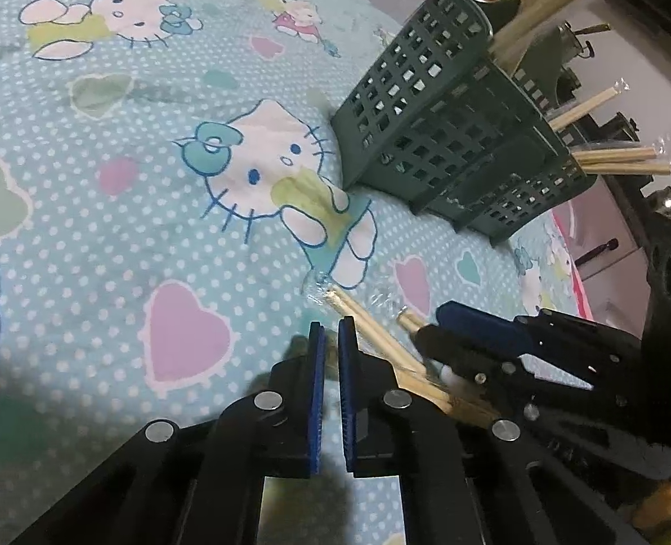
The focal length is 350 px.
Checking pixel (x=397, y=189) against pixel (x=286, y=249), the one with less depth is pixel (x=286, y=249).
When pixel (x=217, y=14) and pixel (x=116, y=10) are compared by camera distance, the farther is pixel (x=217, y=14).
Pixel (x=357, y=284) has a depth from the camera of 16.3 cm.
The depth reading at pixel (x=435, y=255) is 21.5 cm.
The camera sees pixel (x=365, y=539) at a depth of 10.7 cm.
